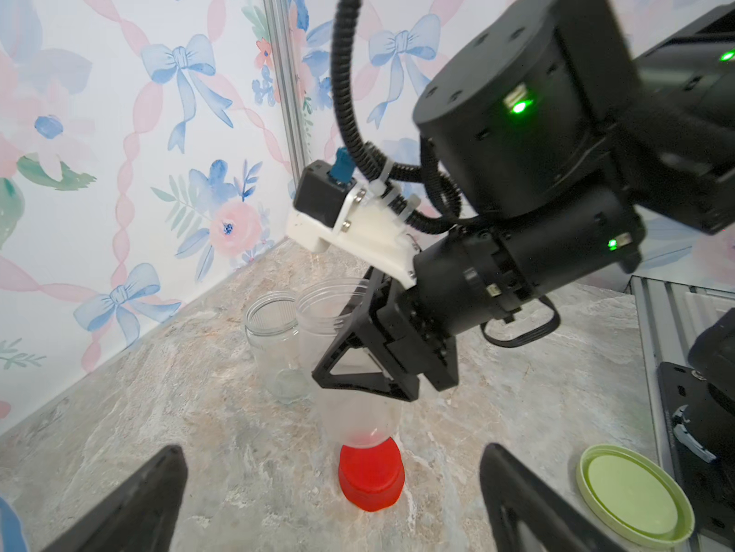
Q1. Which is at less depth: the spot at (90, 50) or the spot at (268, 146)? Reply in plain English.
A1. Looking at the spot at (90, 50) and the spot at (268, 146), the camera sits closer to the spot at (90, 50).

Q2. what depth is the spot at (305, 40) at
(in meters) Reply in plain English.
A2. The distance between the camera and the spot at (305, 40) comes out to 0.662 m.

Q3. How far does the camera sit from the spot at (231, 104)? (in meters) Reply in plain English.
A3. The z-distance from the camera to the spot at (231, 104) is 0.619 m.

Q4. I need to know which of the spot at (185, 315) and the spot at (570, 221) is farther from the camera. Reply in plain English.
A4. As for the spot at (185, 315) and the spot at (570, 221), the farther away is the spot at (185, 315).

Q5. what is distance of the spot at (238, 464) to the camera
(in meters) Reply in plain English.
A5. In camera coordinates, the spot at (238, 464) has a depth of 0.343 m.

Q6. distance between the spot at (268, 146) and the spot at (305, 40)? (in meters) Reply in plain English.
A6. distance from the spot at (268, 146) to the spot at (305, 40) is roughly 0.221 m

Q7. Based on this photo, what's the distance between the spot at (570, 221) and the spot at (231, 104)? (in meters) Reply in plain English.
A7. The straight-line distance between the spot at (570, 221) and the spot at (231, 104) is 0.672 m.

